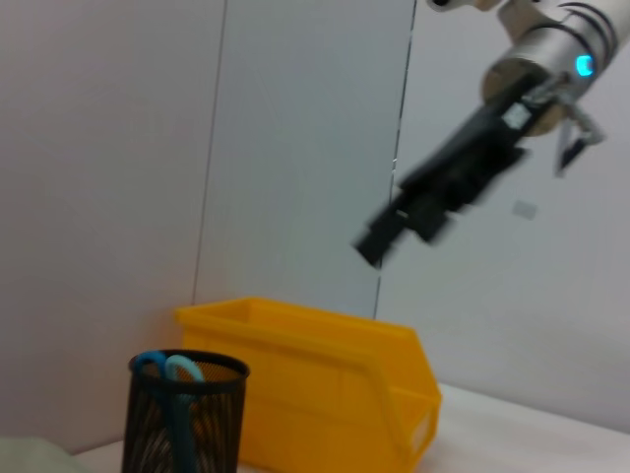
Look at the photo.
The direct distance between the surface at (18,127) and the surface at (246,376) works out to 23.4 cm.
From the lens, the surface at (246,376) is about 40.9 cm away.
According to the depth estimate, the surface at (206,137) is 57.8 cm from the camera.
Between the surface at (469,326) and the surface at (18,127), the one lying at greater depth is the surface at (469,326).
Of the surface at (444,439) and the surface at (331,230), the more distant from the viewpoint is the surface at (331,230).
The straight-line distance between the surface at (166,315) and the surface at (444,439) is 31.8 cm.
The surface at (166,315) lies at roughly 56.3 cm from the camera.
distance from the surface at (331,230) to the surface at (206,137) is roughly 26.8 cm
